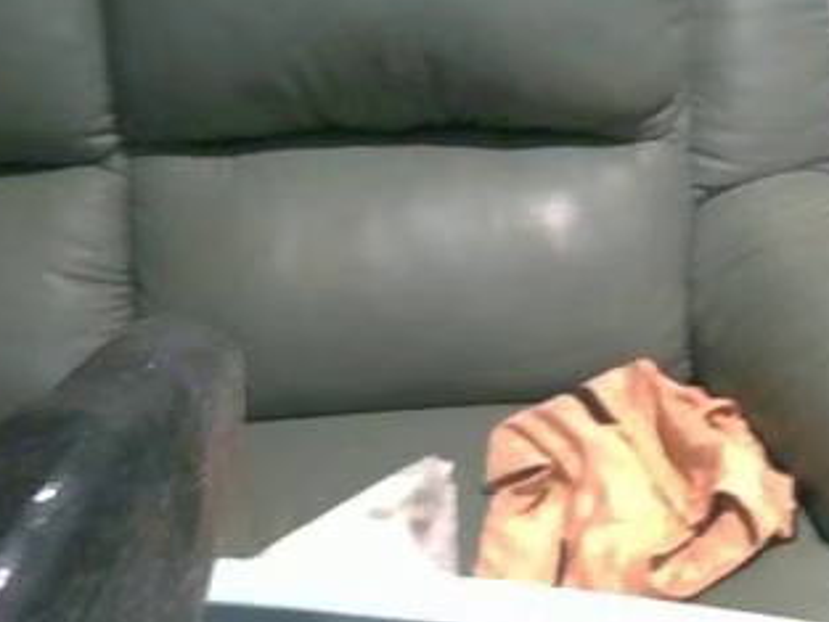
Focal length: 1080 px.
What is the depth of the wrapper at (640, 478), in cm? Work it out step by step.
Physical span ~ 23.6 cm
Opposite edges: (488, 461), (796, 496)
Span in pixels = sqrt((796 - 488)**2 + (496 - 461)**2) = 310 px
Distance = focal length * physical span / span in pixels = 1080 * 23.6 / 310 = 82.2 cm
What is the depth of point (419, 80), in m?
0.952
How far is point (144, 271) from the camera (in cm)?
96.9
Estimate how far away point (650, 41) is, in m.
0.976
